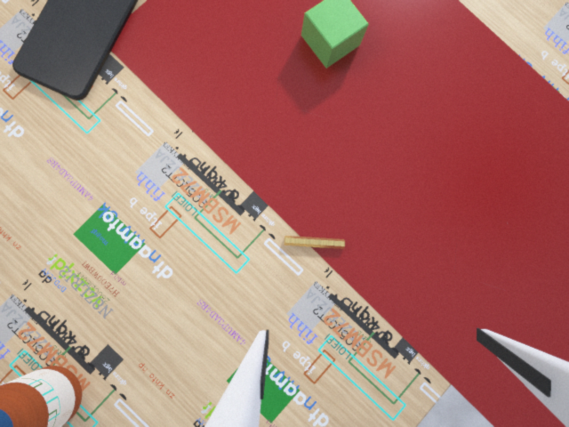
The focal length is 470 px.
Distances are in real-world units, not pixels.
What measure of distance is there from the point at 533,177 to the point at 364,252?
169mm

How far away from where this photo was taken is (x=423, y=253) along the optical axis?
0.412 meters

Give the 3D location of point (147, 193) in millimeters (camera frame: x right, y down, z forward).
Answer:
(-119, -17, 408)

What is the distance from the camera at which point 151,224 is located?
1.329 ft

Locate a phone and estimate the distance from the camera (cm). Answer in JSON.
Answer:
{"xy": [71, 44], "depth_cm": 41.4}

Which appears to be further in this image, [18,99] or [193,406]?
[18,99]

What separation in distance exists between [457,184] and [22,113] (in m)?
0.387

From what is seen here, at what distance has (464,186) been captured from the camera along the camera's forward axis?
0.422 metres

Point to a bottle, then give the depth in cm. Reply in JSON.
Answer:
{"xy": [40, 398], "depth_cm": 32.2}

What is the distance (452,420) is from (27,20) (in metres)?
1.000

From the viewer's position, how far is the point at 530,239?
41.8 cm

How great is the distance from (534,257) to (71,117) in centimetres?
42.4

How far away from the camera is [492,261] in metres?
0.414

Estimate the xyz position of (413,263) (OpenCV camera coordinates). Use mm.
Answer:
(112, 44, 411)

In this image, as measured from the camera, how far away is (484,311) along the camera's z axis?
0.408 meters

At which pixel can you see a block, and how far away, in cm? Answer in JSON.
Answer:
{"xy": [333, 29], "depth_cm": 39.4}

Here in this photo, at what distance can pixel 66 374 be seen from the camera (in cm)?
37.7

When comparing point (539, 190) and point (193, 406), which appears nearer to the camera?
point (193, 406)

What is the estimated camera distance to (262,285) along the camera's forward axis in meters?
0.403
